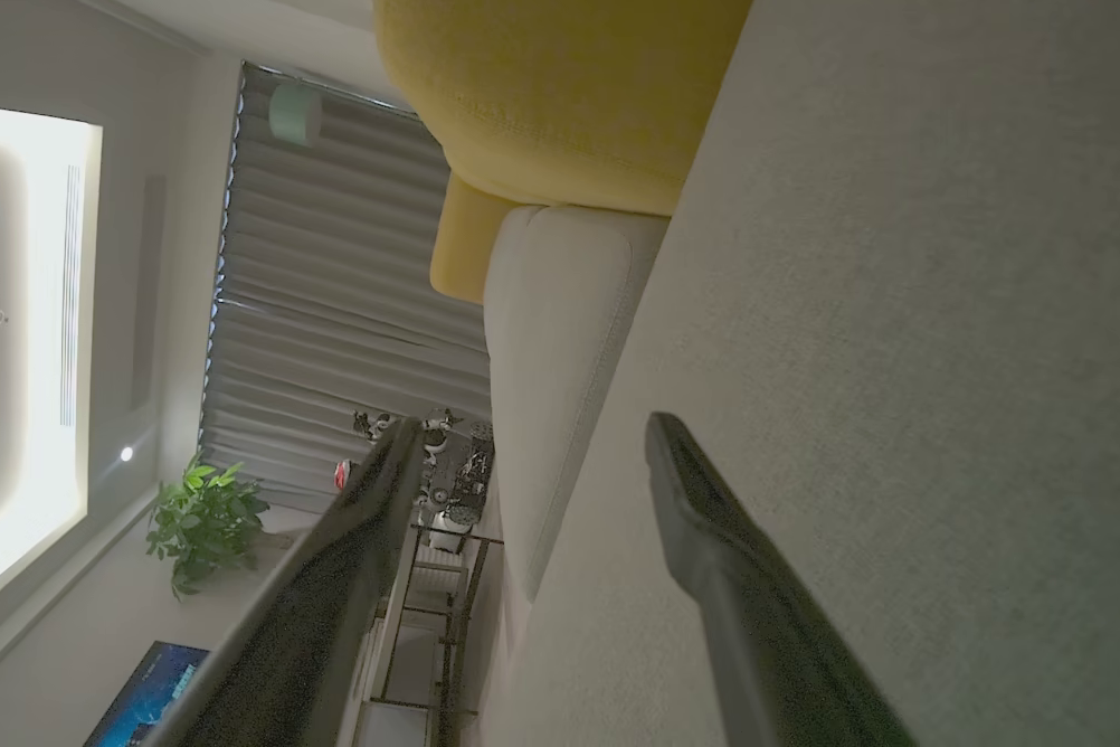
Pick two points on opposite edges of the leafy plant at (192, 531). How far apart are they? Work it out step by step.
Physical span ≈ 73.4 cm
Endpoints: (157, 554), (257, 490)
Span in the image = √((257 - 157)² + (554 - 490)²) = 119 px
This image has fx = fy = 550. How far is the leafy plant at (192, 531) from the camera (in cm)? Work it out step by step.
Depth = focal length × physical span / span in the image = 550 × 73.4 / 119 = 339.2 cm
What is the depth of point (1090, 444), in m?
0.12
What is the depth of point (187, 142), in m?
3.38
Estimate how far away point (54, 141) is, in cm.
252.2
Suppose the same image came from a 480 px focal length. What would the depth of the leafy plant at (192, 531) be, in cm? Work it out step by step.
Depth = focal length × physical span / span in the image = 480 × 73.4 / 119 = 296.1 cm
